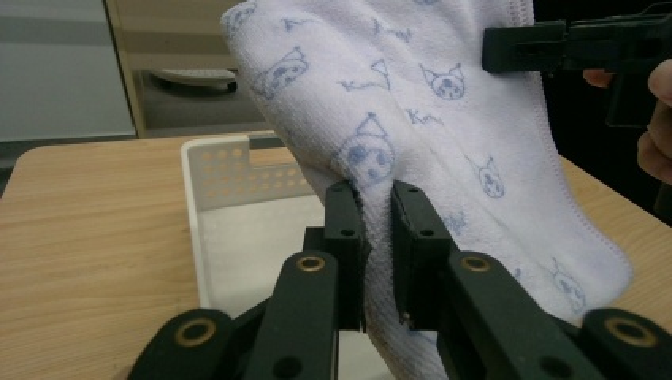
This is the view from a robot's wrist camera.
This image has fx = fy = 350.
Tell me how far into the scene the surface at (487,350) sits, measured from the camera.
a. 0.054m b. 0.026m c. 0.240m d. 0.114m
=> a
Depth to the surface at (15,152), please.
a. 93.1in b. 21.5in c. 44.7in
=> c
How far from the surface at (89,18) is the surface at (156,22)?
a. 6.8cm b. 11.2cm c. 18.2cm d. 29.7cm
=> c
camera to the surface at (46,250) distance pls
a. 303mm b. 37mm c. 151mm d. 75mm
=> a
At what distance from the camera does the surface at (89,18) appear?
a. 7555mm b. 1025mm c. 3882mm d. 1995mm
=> b
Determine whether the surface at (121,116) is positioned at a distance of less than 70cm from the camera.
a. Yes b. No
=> b
